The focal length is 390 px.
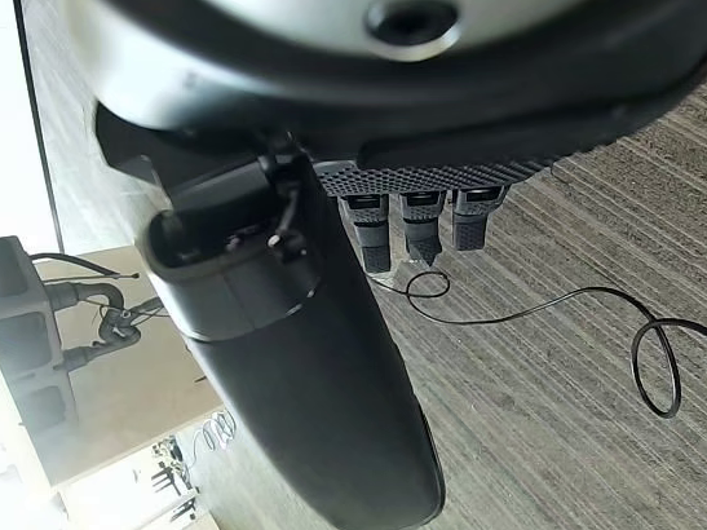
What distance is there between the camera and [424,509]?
0.286 feet

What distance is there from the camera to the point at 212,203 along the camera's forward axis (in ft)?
0.209

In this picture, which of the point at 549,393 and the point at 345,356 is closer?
the point at 345,356

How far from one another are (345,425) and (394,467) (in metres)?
0.017

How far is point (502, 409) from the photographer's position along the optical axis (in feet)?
2.702

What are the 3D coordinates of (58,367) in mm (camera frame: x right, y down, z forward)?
(-859, 302, 1155)

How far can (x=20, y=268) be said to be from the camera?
1.019 meters

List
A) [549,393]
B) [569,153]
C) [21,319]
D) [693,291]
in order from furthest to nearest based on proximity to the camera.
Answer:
[21,319]
[549,393]
[693,291]
[569,153]

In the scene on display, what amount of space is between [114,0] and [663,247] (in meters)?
0.708

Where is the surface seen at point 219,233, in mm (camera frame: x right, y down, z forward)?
(-22, -5, 66)

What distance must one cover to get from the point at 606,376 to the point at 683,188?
0.327 m

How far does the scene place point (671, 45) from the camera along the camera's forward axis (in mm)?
48

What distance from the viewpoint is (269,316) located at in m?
0.063

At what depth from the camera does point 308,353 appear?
6.7 cm

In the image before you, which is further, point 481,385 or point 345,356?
point 481,385

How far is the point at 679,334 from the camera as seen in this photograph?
0.571m

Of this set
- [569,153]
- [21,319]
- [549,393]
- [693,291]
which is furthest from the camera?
[21,319]

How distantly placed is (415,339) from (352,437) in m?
0.910

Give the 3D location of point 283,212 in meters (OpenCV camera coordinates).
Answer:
(-0.011, -0.008, 0.064)

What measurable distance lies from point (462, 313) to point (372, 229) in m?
0.724

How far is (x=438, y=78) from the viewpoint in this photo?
49 millimetres

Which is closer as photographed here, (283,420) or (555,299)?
(283,420)

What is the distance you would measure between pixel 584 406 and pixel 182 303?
2.699ft
